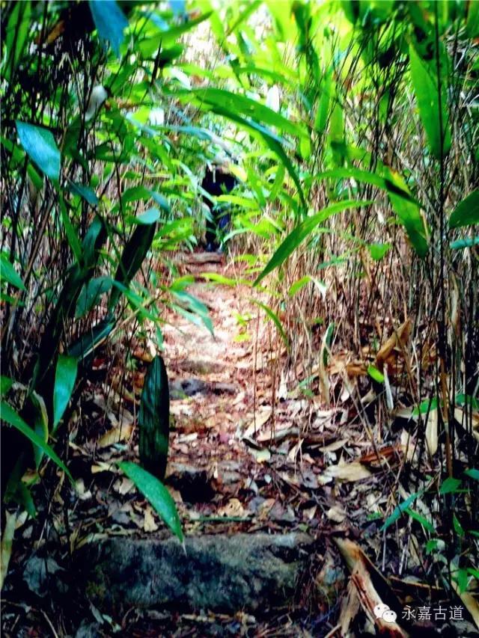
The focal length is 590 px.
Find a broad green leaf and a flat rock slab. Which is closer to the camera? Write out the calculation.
Broad green leaf: at (245, 108), depth ~ 124.8 cm
Flat rock slab: at (196, 571), depth ~ 137.6 cm
Compare the depths: 124.8 < 137.6
Answer: broad green leaf
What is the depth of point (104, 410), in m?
1.704
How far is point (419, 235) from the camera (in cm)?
123.7
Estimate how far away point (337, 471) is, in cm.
164.5
